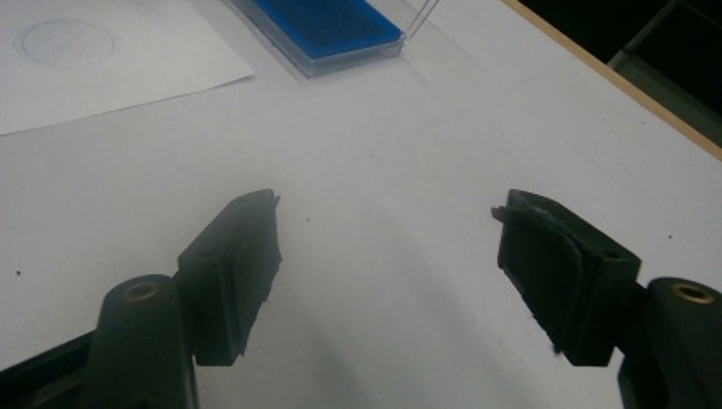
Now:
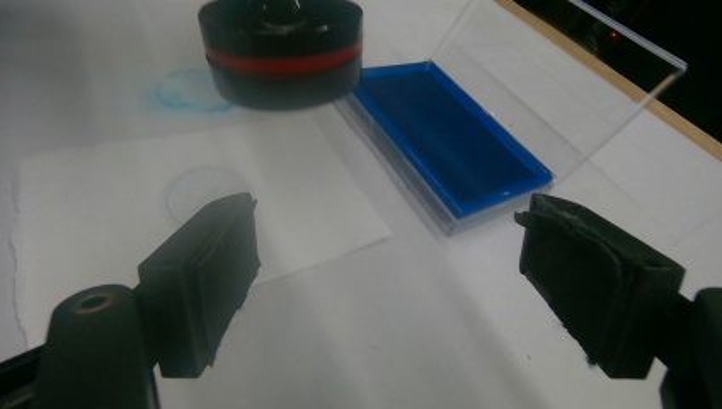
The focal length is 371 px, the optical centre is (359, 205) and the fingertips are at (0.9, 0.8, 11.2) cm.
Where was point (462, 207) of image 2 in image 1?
[316, 50]
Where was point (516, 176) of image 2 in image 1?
[368, 30]
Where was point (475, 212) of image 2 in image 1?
[329, 55]
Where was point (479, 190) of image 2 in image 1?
[333, 38]
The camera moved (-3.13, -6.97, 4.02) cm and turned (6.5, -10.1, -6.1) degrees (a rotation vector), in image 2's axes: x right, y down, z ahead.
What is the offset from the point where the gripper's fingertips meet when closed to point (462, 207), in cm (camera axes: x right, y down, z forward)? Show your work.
Match in image 1: (316, 50)
Lens distortion: small
With the camera's turn undone = (316, 50) rotated by (-6.5, 10.1, 6.1) degrees = (396, 97)
Parallax in y = 97 - 207 = -110 px
Pixels from centre = 97 - 205 = -108 px
Depth = (focal length * move down - pixels from centre * move ahead) / parallax = (371 * (-6.97) - (-108) * 4.02) / (-110) = (-2585.87 - (-434.16)) / (-110) = -2151.71 / (-110) = 19.6 cm
Right of the camera = (x - centre x) * depth / focal length = (462 - 359) * 19.6 / 371 = 5.4 cm
Down from the camera = (y - centre y) * depth / focal length = (207 - 205) * 19.6 / 371 = 0.1 cm
Offset = (right, down, depth) - fingertips = (5.4, 0.1, 19.6) - (0.9, 0.8, 11.2) = (4.5, -0.7, 8.4) cm
Between the fingers? no
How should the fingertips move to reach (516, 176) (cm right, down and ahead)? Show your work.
Match in image 1: (368, 30)
Lens distortion: small
With the camera's turn undone = (368, 30) rotated by (-6.5, 10.1, 6.1) degrees = (449, 81)
Parallax in y = 81 - 176 = -95 px
Pixels from centre = 81 - 205 = -124 px
Depth = (focal length * move down - pixels from centre * move ahead) / parallax = (371 * (-6.97) - (-124) * 4.02) / (-95) = (-2585.87 - (-498.48)) / (-95) = -2087.39 / (-95) = 22.0 cm
Right of the camera = (x - centre x) * depth / focal length = (516 - 359) * 22.0 / 371 = 9.3 cm
Down from the camera = (y - centre y) * depth / focal length = (176 - 205) * 22.0 / 371 = -1.7 cm
Offset = (right, down, depth) - fingertips = (9.3, -1.7, 22.0) - (0.9, 0.8, 11.2) = (8.4, -2.5, 10.8) cm
Between the fingers? no
